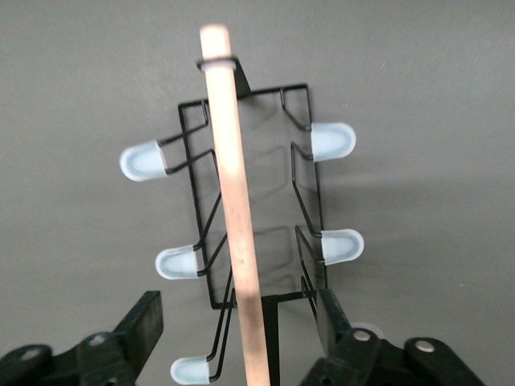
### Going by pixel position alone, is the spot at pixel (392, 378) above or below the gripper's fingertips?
below

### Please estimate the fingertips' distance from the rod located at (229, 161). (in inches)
3.2 inches

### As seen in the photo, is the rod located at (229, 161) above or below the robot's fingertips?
above

